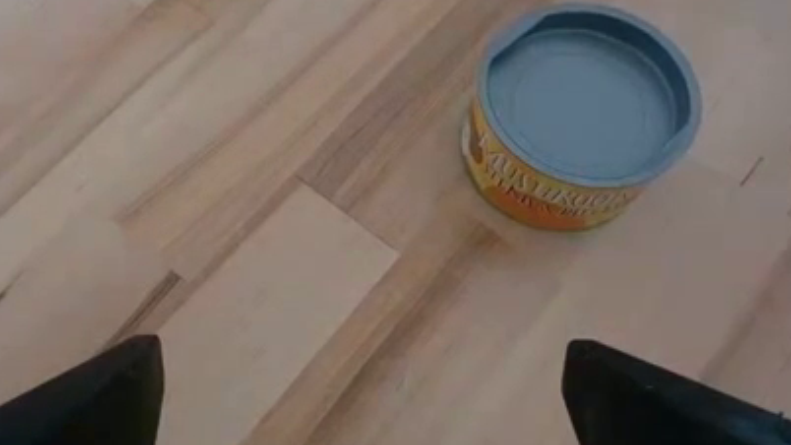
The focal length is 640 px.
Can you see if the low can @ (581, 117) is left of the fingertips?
no
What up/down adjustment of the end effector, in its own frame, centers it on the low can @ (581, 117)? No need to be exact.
up by 3 centimeters
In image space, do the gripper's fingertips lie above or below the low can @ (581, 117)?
below
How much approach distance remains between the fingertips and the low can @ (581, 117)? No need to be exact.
10 centimeters
